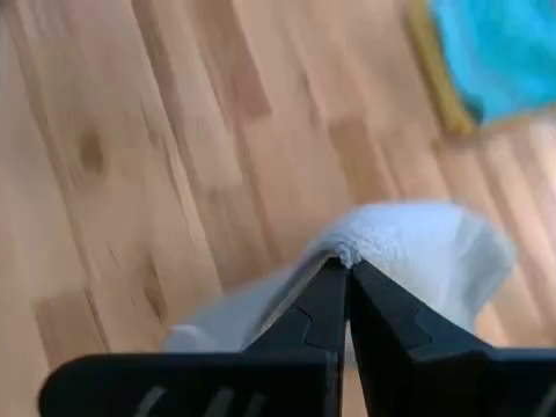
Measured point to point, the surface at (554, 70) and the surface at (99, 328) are 18.4 inches apart.
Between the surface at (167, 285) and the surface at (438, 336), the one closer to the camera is the surface at (438, 336).
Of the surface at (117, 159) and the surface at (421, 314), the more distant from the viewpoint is the surface at (117, 159).
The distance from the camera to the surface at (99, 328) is 11.5 inches.
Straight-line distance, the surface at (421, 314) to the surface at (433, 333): 0.3 inches.
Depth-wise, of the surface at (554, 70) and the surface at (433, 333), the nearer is the surface at (433, 333).
